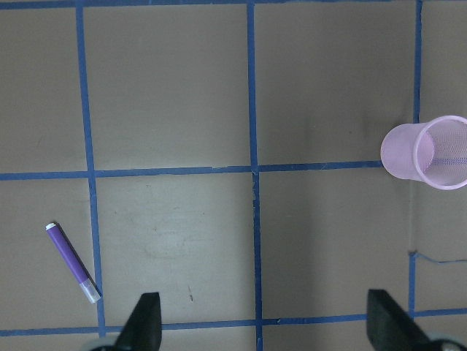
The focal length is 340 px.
**Question:** Along the approach vector, what's the offset from the TCP to the pen seen at column 52, row 229?
**Answer:** approx. 33.2 cm

**Question:** For alignment with the pen seen at column 52, row 229, is a rightward move of the end effector required?
**Answer:** no

